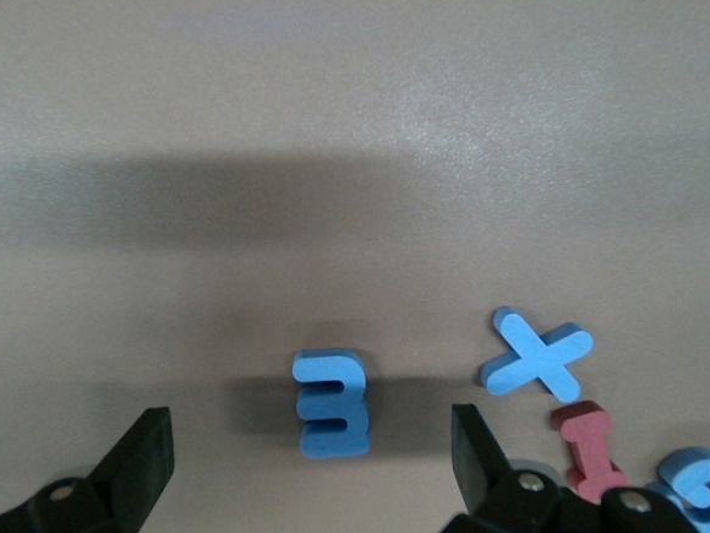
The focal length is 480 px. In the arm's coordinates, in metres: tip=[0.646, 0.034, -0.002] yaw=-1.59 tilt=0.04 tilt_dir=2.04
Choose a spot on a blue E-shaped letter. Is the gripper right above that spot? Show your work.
Blue E-shaped letter: at (332, 402)
Going straight down, the gripper lands at: (312, 413)
Offset right in the picture ≈ 0.008 m
Offset up in the picture ≈ 0.006 m
Picture right, in the arm's axes = (cos(yaw), sin(yaw)) = (cos(-1.59), sin(-1.59)) = (-0.019, -1.000)
Picture up, in the arm's axes = (-sin(yaw), cos(yaw)) = (1.000, -0.019)
Move = offset right × picture right + offset up × picture up = 0.008 × (-0.019, -1.000) + 0.006 × (1.000, -0.019) = (0.006, -0.008) m
Target = tip + move = (0.646, 0.034) + (0.006, -0.008) = (0.652, 0.026) m
Distance to move = √(0.006² + (-0.008)²) = 0.010 m
Lined up (within 0.02 m)? 0.010 < 0.02, so yes
